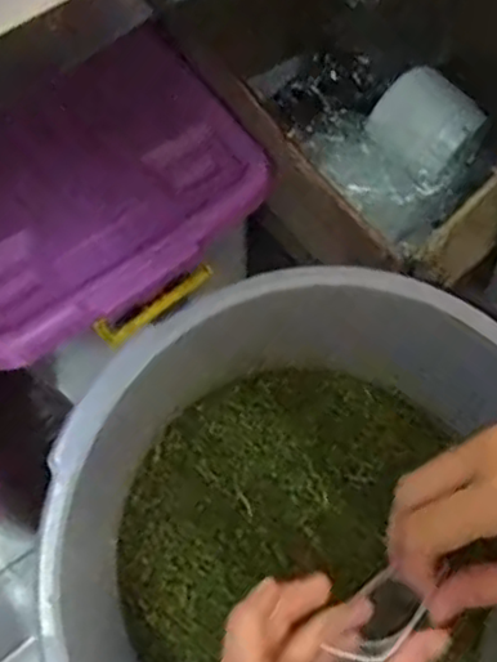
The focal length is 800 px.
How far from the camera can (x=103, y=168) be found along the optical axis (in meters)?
0.845

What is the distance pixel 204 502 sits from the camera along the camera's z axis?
0.539 m

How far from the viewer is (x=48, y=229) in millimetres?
838

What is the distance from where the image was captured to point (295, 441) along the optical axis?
529 millimetres

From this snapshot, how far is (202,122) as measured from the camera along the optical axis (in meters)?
0.849

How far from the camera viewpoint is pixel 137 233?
859 millimetres

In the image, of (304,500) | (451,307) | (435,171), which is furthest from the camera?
(435,171)

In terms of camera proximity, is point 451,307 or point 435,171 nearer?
point 451,307

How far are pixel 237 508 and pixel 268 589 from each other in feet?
0.739

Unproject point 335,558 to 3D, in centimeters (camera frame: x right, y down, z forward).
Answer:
(5.5, 13.7, 50.5)

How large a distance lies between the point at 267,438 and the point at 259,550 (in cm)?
6.9

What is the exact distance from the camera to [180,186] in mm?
863

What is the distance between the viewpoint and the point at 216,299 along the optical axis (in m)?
0.382

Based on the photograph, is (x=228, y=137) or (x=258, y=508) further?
(x=228, y=137)

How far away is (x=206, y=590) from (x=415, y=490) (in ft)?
0.722

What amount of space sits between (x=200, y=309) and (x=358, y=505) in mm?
195

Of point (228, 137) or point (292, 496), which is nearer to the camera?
point (292, 496)

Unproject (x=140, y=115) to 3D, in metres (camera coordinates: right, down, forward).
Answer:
(-0.113, -0.231, 0.841)

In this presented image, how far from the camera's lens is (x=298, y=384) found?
558mm

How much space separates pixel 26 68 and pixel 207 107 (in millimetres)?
188

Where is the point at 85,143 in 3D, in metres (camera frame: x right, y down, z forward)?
(-0.169, -0.198, 0.836)

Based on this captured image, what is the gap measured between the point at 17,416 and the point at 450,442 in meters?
0.625

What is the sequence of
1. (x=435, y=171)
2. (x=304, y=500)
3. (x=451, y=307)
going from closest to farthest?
(x=451, y=307) → (x=304, y=500) → (x=435, y=171)
